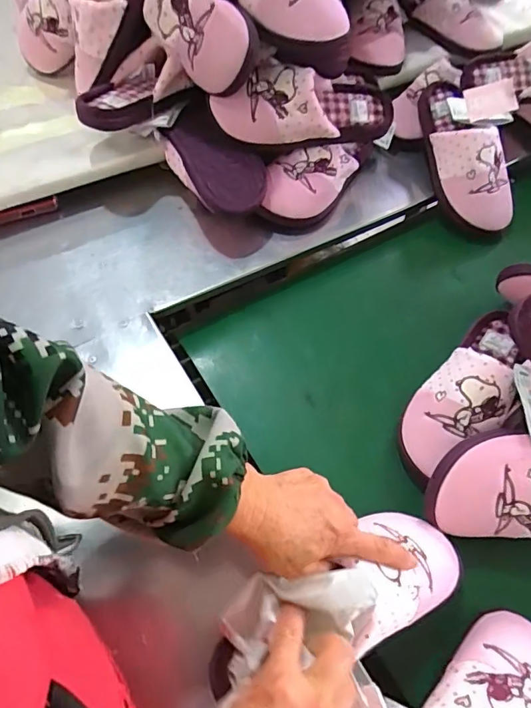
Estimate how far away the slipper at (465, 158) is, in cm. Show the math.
Opposite edges: (451, 83), (481, 235)
Real span parallel to the image plane ≈ 21.5 cm
Span in the image = sqrt((481 - 451)^2 + (235 - 83)^2) = 155 px
Focal length ≈ 480 px
Distance = focal length * real span / span in the image = 480 * 21.5 / 155 = 66.6 cm
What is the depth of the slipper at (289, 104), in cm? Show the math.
Opposite edges: (208, 104), (391, 104)
Real span parallel to the image plane ≈ 23.6 cm
Span in the image = 391 - 208 = 183 px
Distance = focal length * real span / span in the image = 480 * 23.6 / 183 = 61.9 cm
